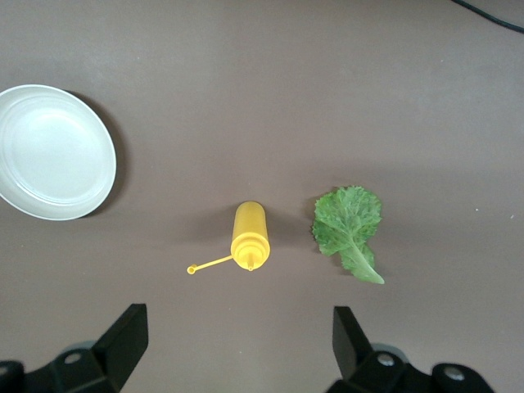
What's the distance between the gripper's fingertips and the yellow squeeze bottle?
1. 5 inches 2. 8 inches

2.

